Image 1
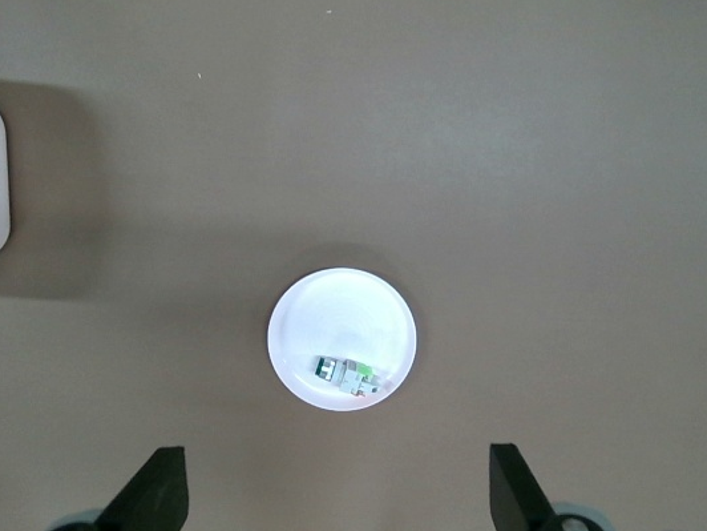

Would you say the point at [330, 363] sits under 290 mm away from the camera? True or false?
False
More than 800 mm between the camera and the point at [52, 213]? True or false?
False
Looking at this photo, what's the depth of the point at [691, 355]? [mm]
651 mm
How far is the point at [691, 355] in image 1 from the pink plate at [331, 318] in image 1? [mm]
472 mm
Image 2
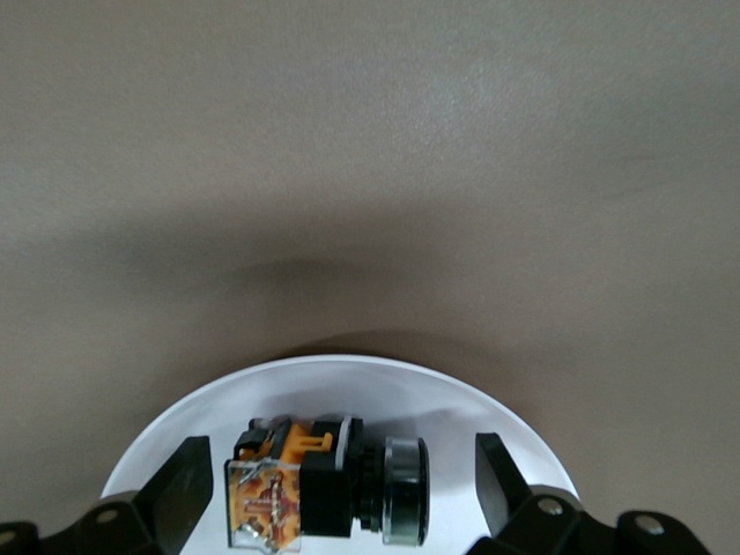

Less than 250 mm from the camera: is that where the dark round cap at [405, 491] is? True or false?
True
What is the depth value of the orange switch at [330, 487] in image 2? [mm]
145 mm
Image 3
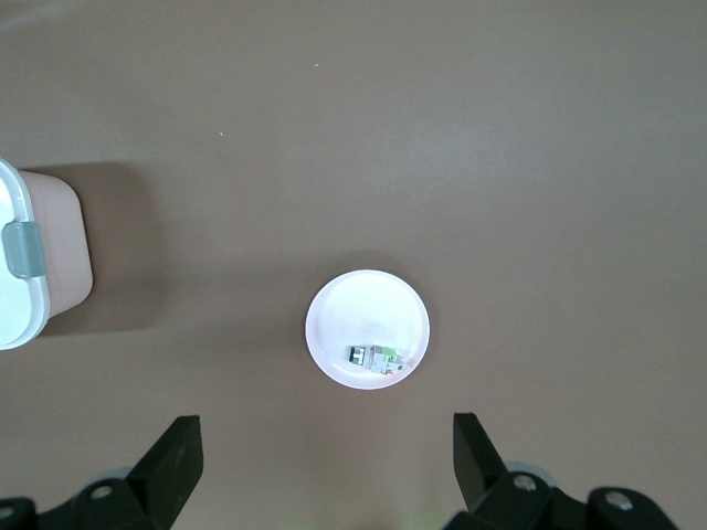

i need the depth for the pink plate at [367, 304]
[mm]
644 mm
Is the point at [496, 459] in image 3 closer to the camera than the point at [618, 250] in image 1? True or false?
True
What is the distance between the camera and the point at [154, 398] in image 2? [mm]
169 mm
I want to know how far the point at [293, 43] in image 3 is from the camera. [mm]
596 mm
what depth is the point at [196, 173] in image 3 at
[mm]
629 mm
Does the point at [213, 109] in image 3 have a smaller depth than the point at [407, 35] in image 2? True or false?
False
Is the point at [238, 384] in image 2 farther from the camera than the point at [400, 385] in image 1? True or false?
False
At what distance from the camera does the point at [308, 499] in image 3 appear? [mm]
703 mm
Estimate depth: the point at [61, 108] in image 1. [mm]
617 mm
